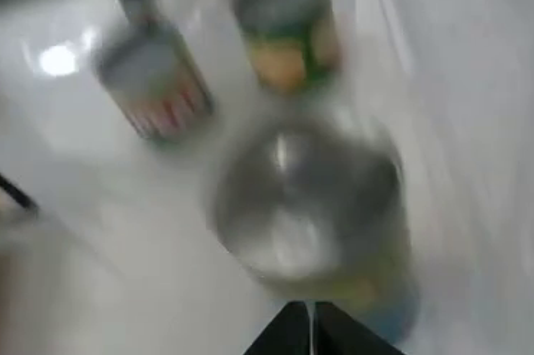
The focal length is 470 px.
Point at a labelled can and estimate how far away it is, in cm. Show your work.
Position in the image: (150, 78)
Opposite edges: (121, 110), (191, 60)
Span in pixels = sqrt((191 - 121)**2 + (110 - 60)**2) = 86 px
Real span ~ 5.6 cm
Distance from the camera = focal length * real span / span in pixels = 470 * 5.6 / 86 = 30.6 cm
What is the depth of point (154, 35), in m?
0.29
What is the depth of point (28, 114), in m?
0.40
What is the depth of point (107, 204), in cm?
31.5
